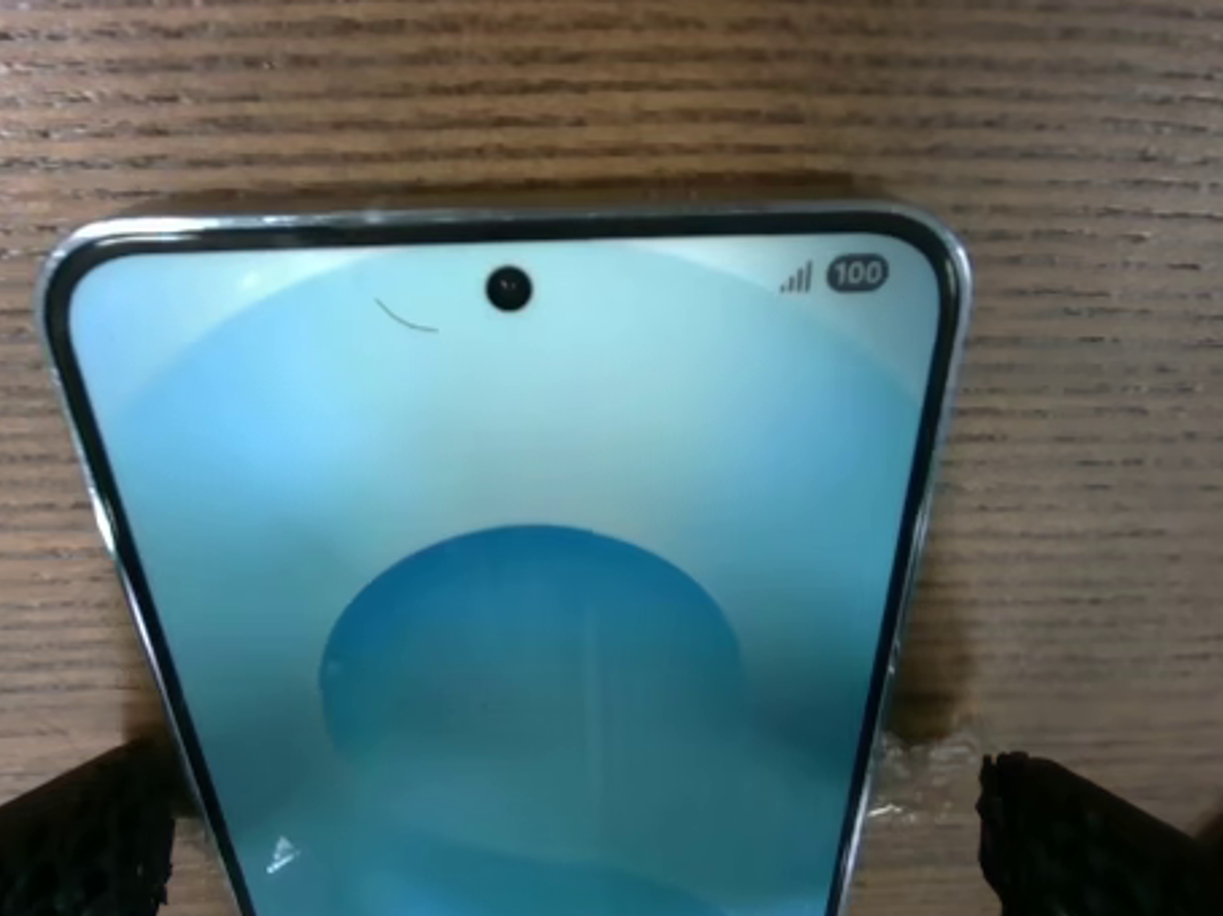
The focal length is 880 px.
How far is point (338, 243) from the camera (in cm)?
6.5
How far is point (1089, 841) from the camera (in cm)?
8.0
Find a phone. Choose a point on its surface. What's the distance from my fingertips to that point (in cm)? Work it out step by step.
Where the fingertips would meet: at (585, 796), depth ≈ 9.5 cm
Phone: at (513, 448), depth ≈ 7.3 cm
Ahead = object depth − fingertip depth = 7.3 − 9.5 = -2.2 cm
Right of the fingertips ≈ -0.6 cm
Down from the fingertips ≈ -3.7 cm
Distance = √(ahead² + right² + down²) = √((-2.2)² + (-0.6)² + (-3.7)²) = 4.3 cm
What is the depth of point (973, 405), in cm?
8.6
